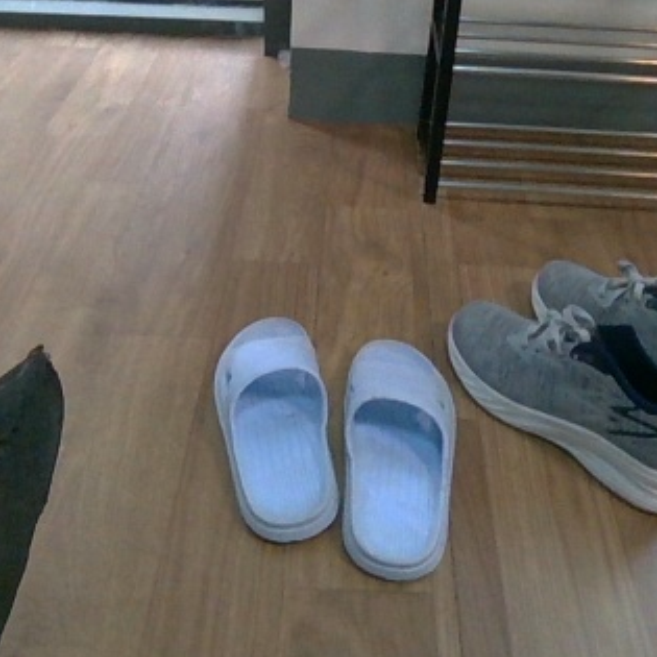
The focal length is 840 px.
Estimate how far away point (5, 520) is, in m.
0.086
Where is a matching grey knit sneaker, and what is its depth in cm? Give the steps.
Location: (572, 380)
Endpoints: (553, 443), (629, 326)
Apparent size = √((629 - 553)² + (443 - 326)²) = 140 px
Physical size ≈ 12.3 cm
Depth = focal length × physical size / apparent size = 840 × 12.3 / 140 = 73.8 cm
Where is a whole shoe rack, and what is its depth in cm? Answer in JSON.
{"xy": [482, 157], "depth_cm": 121.0}
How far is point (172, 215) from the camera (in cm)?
105.8
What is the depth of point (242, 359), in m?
0.764
